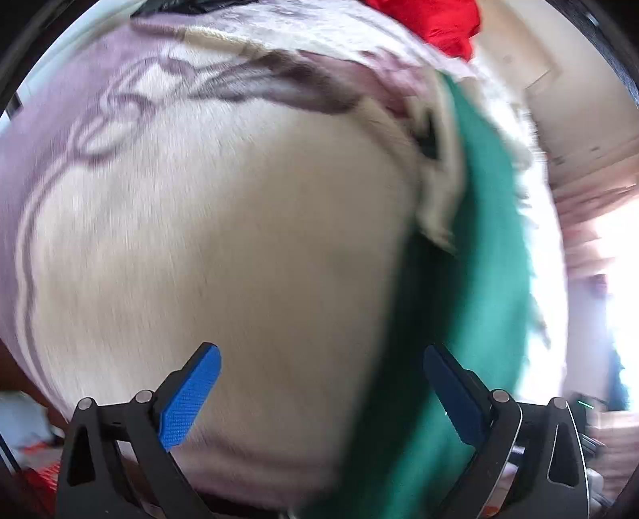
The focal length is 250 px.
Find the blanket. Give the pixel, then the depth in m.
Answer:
(224, 240), 0.187 m

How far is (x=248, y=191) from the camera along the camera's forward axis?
20.3 centimetres

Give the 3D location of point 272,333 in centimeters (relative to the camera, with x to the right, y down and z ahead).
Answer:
(-3.7, 5.8, 18.7)

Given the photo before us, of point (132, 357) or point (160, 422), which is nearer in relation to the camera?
point (160, 422)

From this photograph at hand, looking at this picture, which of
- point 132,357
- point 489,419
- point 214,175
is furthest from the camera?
point 214,175

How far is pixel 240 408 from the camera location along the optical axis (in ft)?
0.54

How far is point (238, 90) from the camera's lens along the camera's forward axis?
0.22 meters

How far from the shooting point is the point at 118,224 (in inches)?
6.03

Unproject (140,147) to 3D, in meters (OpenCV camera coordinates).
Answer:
(-0.167, -0.107, 0.172)

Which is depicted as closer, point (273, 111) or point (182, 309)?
point (182, 309)

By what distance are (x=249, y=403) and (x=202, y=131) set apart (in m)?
0.24

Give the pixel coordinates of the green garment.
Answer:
(496, 280)

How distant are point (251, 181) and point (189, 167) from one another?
0.06 m

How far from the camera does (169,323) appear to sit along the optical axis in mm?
157

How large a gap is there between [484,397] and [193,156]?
0.26 m

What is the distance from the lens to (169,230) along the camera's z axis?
0.560 feet

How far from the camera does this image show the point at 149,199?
6.62 inches

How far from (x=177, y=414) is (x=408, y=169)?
312 millimetres

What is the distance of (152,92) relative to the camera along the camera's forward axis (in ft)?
0.61
